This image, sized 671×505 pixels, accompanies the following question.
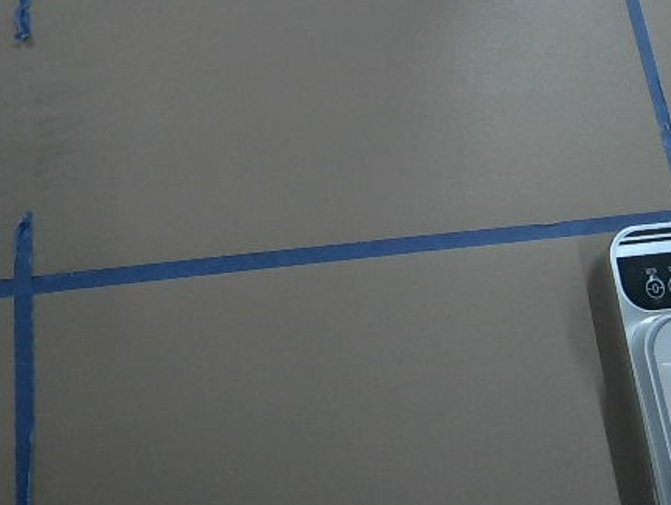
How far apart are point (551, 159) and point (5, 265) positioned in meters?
0.327

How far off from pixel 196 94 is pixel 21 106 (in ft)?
0.329

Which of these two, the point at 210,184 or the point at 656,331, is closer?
the point at 656,331

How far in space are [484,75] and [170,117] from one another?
199 millimetres

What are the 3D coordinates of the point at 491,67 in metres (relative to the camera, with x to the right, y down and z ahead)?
(0.101, -0.120, 0.460)

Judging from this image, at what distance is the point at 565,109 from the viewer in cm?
45.8

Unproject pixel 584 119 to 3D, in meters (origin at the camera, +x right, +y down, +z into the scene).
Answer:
(0.162, -0.086, 0.457)

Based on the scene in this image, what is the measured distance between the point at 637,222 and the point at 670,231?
2.4 cm

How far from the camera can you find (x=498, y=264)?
1.422ft

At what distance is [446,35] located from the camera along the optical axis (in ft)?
1.518

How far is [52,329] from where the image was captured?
0.410m

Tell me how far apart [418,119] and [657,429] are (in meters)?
0.227

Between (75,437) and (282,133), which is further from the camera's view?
(282,133)

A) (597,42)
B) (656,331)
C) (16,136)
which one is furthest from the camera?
(597,42)

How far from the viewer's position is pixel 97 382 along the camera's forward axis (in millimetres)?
406

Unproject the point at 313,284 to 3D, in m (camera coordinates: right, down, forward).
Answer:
(-0.012, 0.018, 0.424)

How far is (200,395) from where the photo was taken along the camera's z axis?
0.408 m

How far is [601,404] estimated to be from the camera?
1.378ft

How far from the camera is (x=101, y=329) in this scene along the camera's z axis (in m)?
0.412

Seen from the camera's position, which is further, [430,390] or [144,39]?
[144,39]

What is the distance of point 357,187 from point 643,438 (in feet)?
0.715

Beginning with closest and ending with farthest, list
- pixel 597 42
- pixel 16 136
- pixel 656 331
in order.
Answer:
1. pixel 656 331
2. pixel 16 136
3. pixel 597 42

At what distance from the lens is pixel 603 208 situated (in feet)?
1.461
